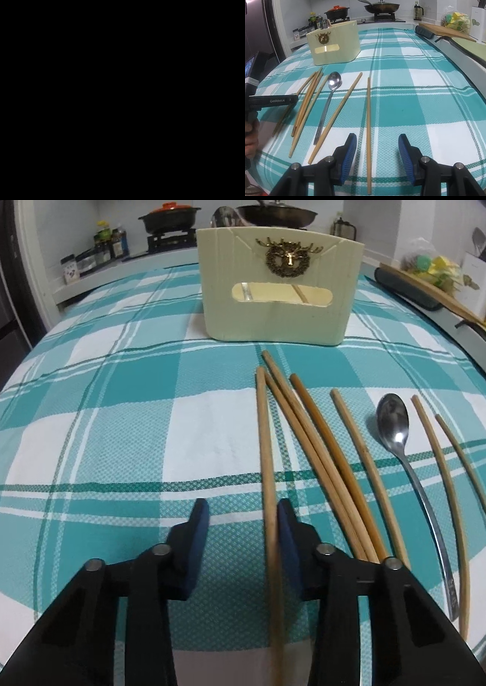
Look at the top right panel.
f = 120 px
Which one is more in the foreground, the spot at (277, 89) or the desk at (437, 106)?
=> desk at (437, 106)
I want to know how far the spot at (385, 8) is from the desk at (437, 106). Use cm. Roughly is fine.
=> 96
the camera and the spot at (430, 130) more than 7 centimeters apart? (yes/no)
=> Yes.
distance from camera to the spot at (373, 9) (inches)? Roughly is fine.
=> 31
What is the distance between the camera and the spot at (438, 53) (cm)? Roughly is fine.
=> 36
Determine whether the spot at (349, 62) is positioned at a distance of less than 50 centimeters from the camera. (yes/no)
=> Yes.
